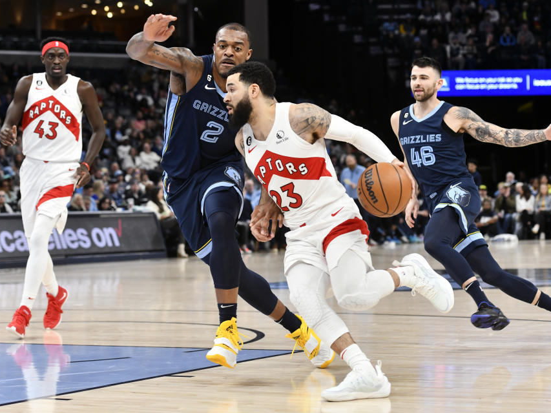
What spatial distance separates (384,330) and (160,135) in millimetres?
16359

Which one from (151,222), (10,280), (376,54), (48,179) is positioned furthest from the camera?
(376,54)

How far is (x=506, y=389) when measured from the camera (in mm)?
3707

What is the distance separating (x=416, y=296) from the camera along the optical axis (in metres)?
8.22

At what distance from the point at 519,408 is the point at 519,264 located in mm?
8884

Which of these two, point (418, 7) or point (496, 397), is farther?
point (418, 7)

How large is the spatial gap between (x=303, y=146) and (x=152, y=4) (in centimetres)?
2583

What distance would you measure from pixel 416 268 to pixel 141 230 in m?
11.7

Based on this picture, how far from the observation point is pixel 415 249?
17.0 meters

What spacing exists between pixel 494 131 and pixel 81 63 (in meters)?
21.3

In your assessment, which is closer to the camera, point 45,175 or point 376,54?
point 45,175

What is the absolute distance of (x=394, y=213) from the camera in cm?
439

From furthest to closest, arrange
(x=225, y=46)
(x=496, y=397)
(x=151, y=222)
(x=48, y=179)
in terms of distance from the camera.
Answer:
1. (x=151, y=222)
2. (x=48, y=179)
3. (x=225, y=46)
4. (x=496, y=397)

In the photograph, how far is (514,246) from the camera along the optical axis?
17.5 meters

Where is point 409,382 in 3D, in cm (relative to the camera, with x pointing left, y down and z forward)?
(-65, 86, 393)

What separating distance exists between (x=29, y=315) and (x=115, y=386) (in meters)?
2.20

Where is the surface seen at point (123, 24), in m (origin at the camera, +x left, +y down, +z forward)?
(5.36, -6.42, 28.43)

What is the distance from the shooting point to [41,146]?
643 cm

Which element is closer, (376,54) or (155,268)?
(155,268)

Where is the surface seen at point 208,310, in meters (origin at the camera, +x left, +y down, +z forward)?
(0.60, 0.93, 7.20)

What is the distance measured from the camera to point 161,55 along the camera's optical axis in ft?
14.9

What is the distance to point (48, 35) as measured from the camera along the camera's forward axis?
26.0 meters

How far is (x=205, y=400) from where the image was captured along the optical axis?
364 cm
